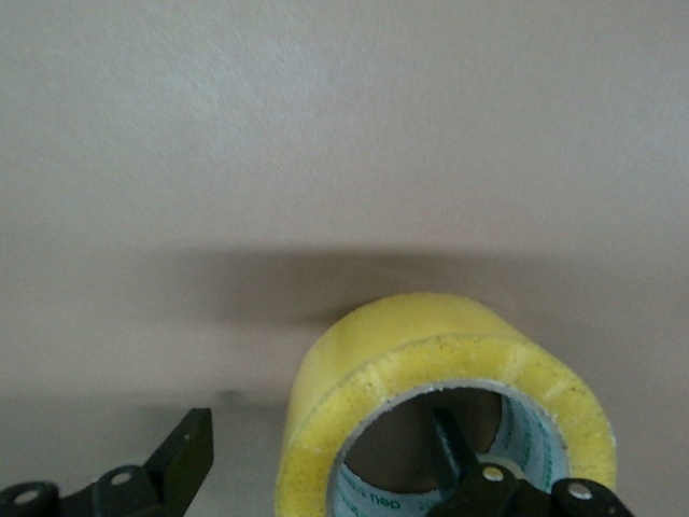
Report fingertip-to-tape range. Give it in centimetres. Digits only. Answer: 6.8
